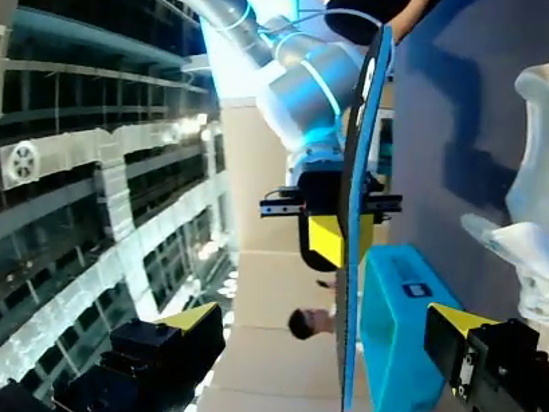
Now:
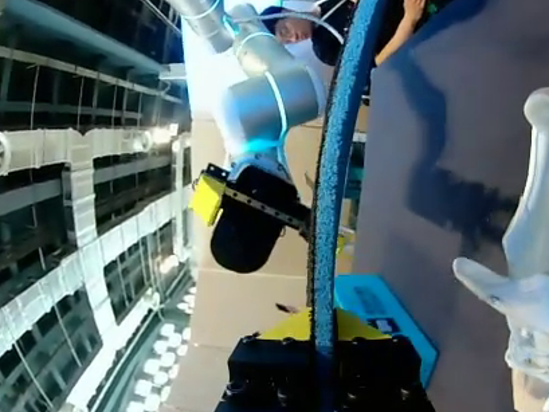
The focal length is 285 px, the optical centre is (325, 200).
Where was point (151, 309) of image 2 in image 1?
[191, 296]
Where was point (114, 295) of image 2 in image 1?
[155, 285]
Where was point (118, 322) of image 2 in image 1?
[160, 311]
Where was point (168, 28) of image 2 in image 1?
[185, 22]
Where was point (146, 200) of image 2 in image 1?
[181, 190]
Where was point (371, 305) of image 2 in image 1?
[405, 272]
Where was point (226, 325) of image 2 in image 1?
[268, 306]
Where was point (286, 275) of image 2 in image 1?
hidden
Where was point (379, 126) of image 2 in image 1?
[405, 103]
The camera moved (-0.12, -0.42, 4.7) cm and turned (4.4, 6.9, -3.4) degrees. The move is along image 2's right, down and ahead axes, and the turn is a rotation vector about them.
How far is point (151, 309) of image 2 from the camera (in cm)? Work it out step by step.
In image 1: (191, 296)
Lens distortion: too large to triangulate
Depth ≈ 571.5 cm
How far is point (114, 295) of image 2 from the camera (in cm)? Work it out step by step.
In image 1: (155, 285)
Lens distortion: too large to triangulate
Depth ≈ 446.9 cm
